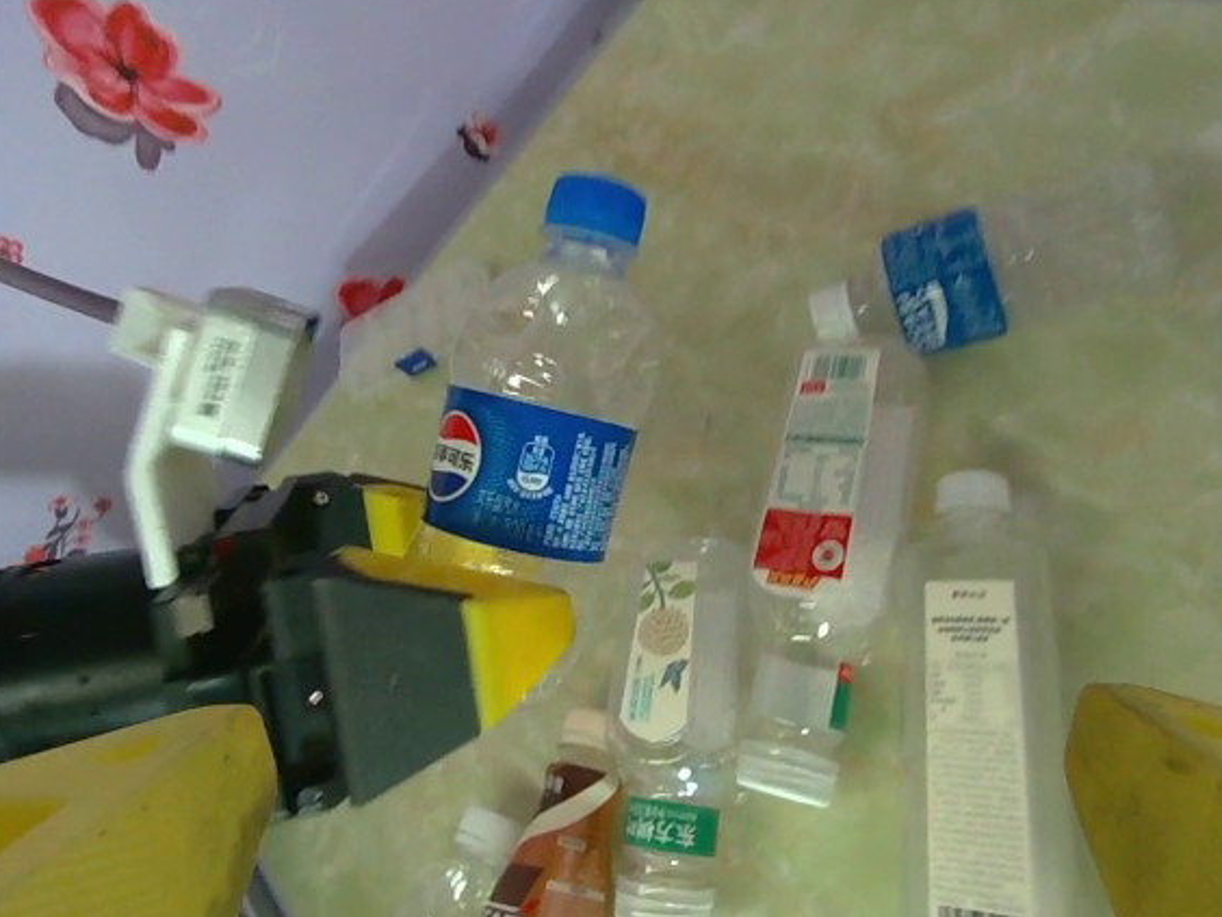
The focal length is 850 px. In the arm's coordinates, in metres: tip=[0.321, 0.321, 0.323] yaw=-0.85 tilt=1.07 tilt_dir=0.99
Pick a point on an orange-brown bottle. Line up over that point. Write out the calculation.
Orange-brown bottle: pixel (555, 883)
Where the gripper would land: (997, 871)
Gap right in the picture ≈ -0.181 m
Gap up in the picture ≈ 0.005 m
Picture right, in the arm's axes = (cos(yaw), sin(yaw)) = (cos(-0.85), sin(-0.85)) = (0.660, -0.751)
Picture up, in the arm's axes = (-sin(yaw), cos(yaw)) = (0.751, 0.660)
Move = gap right × picture right + gap up × picture up = -0.181 × (0.660, -0.751) + 0.005 × (0.751, 0.660) = (-0.116, 0.139) m
Target = tip + move = (0.321, 0.321) + (-0.116, 0.139) = (0.205, 0.460) m
Length of the move = √((-0.116)² + 0.139²) = 0.181 m
Lined up already (within 0.02 m)? 0.181 ≥ 0.02, so no
